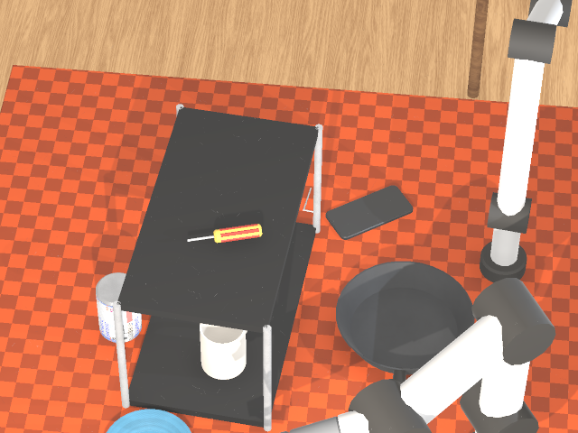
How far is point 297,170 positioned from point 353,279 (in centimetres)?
25.4

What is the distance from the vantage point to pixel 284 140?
11.563 ft

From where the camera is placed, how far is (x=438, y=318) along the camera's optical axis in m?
3.615

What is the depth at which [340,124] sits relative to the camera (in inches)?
154.60

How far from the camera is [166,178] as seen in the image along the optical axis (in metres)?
3.466

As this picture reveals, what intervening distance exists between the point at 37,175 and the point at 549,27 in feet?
3.528

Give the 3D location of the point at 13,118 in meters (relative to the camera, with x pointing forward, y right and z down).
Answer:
(3.932, -0.522, -0.186)

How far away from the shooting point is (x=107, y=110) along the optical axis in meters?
3.947

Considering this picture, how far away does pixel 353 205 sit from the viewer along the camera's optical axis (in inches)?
148.89

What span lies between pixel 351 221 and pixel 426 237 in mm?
139

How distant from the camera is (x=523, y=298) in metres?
3.095

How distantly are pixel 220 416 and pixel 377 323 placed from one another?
33.7cm

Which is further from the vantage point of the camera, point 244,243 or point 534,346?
point 244,243

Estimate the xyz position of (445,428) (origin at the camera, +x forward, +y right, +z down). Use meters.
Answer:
(3.468, 0.263, 0.355)

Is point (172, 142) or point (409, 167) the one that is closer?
point (172, 142)

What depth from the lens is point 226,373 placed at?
11.481 feet

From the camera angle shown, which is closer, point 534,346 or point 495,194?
point 534,346
